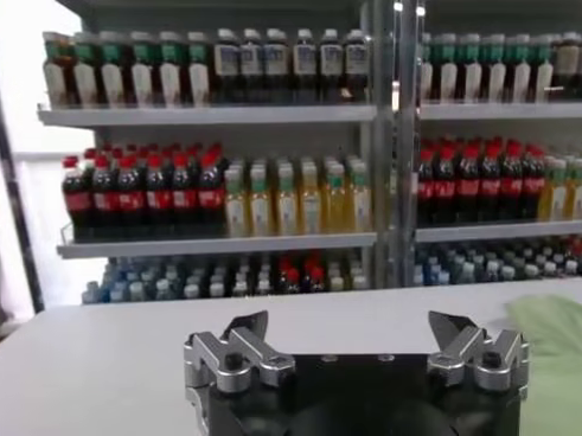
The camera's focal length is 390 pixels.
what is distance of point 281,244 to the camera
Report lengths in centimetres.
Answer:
112.5
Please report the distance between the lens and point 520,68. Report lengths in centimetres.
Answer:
107.5
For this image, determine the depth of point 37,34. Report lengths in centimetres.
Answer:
154.1
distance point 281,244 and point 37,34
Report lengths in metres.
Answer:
1.253
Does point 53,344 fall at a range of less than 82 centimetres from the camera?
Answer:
Yes
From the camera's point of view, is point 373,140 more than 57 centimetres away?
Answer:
Yes
